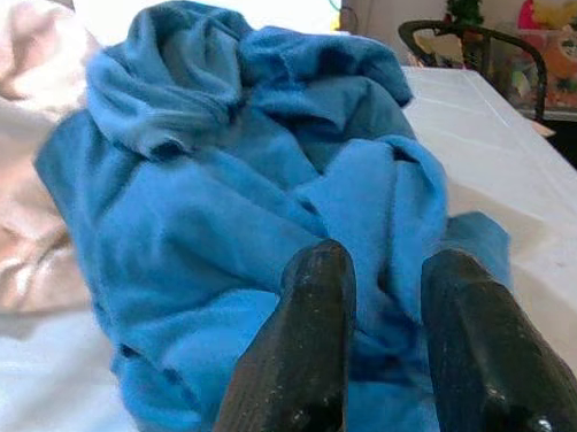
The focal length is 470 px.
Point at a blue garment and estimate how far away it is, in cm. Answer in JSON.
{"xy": [229, 146], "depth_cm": 20.9}
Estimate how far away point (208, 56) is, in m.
0.249
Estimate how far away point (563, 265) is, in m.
0.307
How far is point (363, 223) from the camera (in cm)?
16.0
